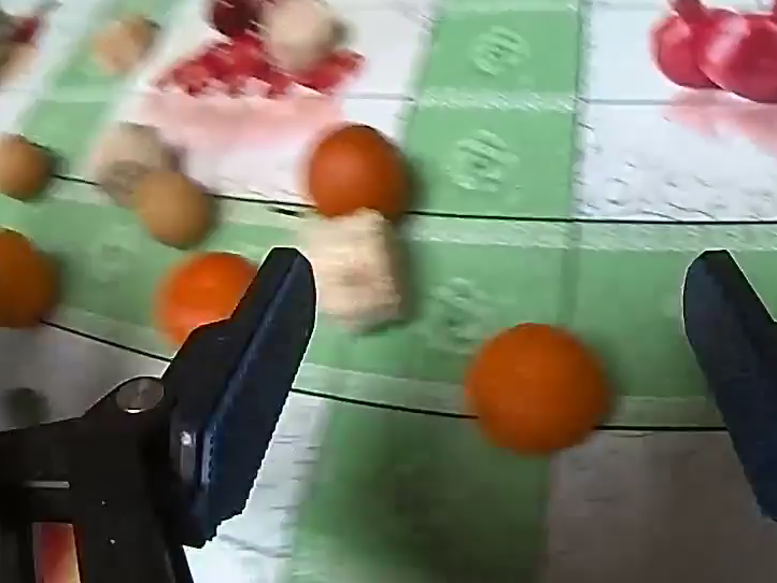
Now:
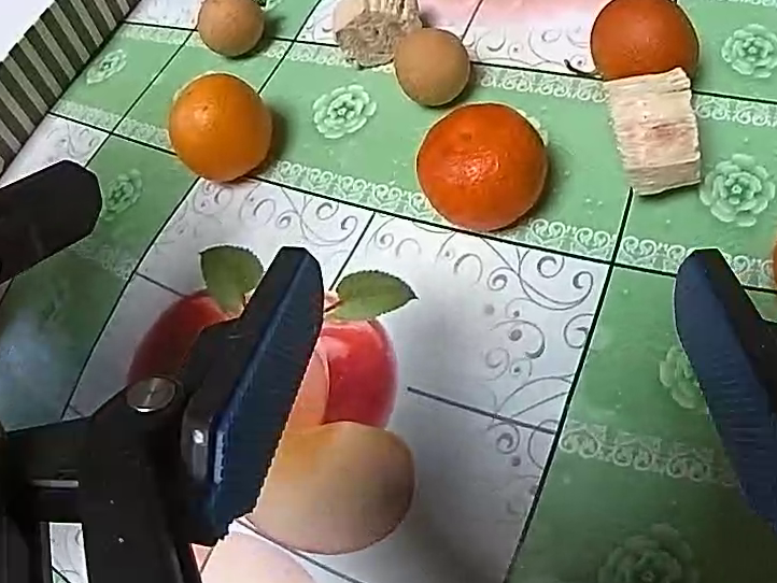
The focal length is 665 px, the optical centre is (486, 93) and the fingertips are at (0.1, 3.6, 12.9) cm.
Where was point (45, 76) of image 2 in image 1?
out of view
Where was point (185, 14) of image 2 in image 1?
out of view
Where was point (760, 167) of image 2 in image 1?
[477, 290]
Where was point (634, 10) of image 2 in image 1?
[335, 147]
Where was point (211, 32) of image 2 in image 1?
[2, 176]
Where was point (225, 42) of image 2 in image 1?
[14, 185]
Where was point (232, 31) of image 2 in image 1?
[18, 175]
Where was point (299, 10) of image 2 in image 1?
[75, 147]
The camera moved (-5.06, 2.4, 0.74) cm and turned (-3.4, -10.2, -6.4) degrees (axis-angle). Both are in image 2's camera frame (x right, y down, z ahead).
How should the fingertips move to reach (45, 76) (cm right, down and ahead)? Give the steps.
In image 1: out of view, so can't triangulate
Estimated depth ≈ 24.4 cm
Right of the camera ≈ -19.3 cm
Down from the camera ≈ -0.7 cm
From the fingertips = (right, down, depth) − fingertips = (-19.3, -0.7, 24.4) − (0.1, 3.6, 12.9) = (-19.4, -4.3, 11.5) cm
Between the fingers? no
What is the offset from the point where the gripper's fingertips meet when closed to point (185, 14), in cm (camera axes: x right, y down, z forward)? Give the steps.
In image 1: out of view, so can't triangulate
Estimated depth ≈ 27.7 cm
Right of the camera ≈ -13.6 cm
Down from the camera ≈ -3.6 cm
From the fingertips = (right, down, depth) − fingertips = (-13.6, -3.6, 27.7) − (0.1, 3.6, 12.9) = (-13.7, -7.2, 14.8) cm
Between the fingers? no
